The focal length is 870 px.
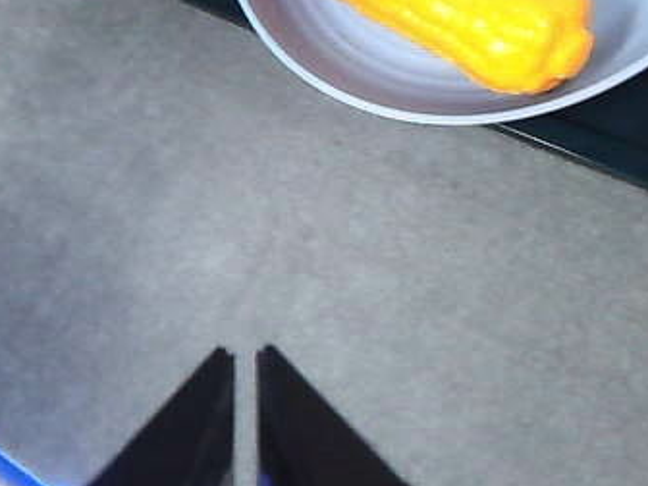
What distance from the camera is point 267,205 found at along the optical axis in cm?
34.5

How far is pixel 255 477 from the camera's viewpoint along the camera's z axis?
0.328 metres

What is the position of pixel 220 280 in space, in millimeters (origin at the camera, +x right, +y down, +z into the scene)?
(-41, 15, 345)

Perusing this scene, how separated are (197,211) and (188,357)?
0.059 m

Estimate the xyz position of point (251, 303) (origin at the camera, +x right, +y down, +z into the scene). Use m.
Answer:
(-0.028, 0.024, 0.340)

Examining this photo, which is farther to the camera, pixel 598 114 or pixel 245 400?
pixel 245 400

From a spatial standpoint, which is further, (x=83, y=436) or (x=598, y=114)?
(x=83, y=436)

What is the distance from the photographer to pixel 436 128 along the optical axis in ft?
1.078

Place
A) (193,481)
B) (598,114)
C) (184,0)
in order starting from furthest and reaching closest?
(184,0), (598,114), (193,481)

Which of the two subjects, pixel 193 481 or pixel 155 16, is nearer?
pixel 193 481

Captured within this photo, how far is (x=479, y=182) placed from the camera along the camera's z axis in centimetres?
32.0

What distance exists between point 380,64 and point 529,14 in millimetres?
70

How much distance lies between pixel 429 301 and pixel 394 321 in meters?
0.014

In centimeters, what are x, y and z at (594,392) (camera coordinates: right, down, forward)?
(8.7, 4.8, 29.8)

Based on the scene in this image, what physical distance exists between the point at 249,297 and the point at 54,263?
0.306 ft

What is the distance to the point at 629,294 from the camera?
299 mm

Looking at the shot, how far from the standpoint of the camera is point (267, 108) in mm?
352

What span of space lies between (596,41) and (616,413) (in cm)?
12.3

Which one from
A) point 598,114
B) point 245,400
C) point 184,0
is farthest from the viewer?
point 184,0

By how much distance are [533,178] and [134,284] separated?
163 millimetres

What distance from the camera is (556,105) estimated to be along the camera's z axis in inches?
11.28

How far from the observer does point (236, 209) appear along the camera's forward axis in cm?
34.8

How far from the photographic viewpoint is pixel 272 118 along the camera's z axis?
350 millimetres
